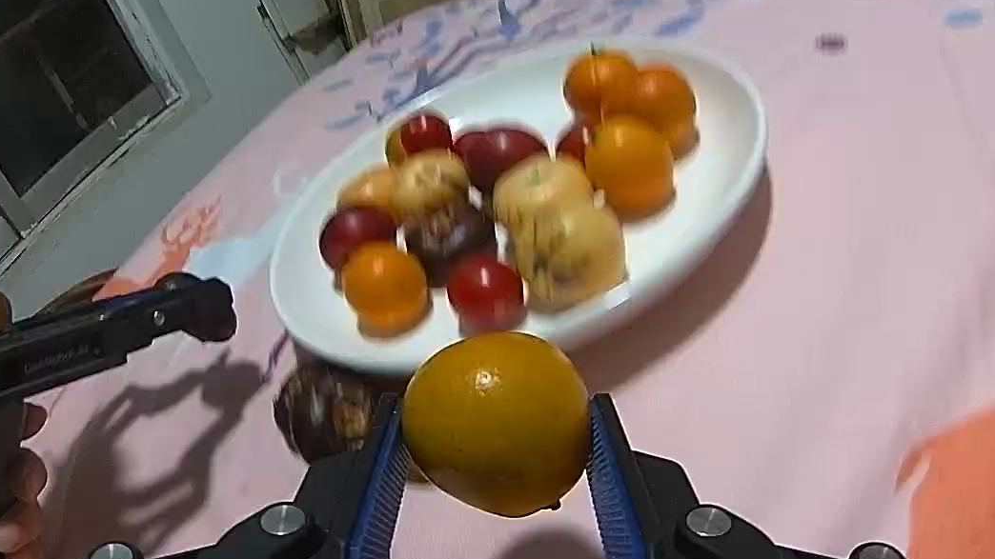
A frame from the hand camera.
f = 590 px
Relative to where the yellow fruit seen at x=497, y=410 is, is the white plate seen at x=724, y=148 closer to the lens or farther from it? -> farther
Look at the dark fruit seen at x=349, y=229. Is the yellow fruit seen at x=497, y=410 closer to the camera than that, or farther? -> closer
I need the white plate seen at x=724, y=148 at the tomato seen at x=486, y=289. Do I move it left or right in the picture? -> left
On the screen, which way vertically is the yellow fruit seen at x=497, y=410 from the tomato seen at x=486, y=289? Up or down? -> down
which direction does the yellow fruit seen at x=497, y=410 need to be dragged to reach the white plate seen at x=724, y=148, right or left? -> right
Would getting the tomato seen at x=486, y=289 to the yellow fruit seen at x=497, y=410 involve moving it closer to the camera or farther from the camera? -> closer
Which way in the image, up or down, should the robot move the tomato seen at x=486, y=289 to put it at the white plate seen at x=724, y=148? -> up
